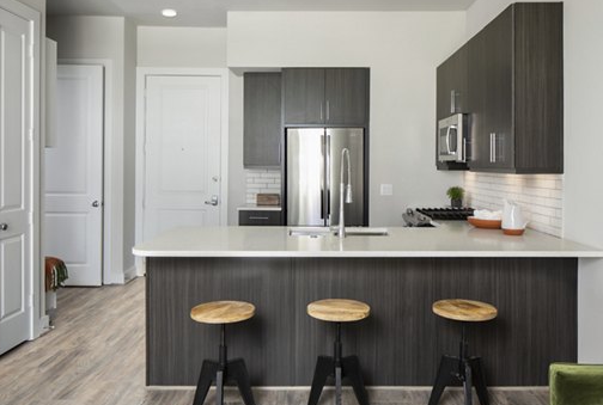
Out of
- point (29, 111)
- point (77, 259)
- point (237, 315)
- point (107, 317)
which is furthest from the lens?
point (77, 259)

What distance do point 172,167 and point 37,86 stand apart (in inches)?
101

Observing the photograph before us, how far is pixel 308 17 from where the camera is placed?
5.88 metres

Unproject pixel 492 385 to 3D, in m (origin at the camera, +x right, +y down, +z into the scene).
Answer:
(1.14, 1.09, 3.39)

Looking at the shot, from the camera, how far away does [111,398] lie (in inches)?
130

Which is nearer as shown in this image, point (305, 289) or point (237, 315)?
point (237, 315)

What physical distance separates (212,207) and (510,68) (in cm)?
414

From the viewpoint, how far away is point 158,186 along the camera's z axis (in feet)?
22.6

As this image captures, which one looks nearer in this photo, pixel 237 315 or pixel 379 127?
pixel 237 315

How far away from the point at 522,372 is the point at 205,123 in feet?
15.3

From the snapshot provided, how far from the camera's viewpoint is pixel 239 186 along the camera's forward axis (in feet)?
22.1

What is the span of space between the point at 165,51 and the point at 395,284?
15.0ft

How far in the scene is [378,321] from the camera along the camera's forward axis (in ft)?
11.2

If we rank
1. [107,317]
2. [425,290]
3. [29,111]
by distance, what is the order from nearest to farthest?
[425,290] → [29,111] → [107,317]

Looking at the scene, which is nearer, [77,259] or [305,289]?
[305,289]

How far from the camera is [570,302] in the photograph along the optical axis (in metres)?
3.34

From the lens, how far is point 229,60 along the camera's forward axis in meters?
5.92

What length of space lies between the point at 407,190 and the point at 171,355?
10.7 feet

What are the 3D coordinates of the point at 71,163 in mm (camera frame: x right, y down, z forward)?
(-2495, -427, 6359)

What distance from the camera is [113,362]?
3.92 metres

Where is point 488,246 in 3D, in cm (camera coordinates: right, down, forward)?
(106, 25, 323)

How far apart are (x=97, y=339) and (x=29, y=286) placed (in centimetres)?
64

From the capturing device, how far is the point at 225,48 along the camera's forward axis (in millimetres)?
6749
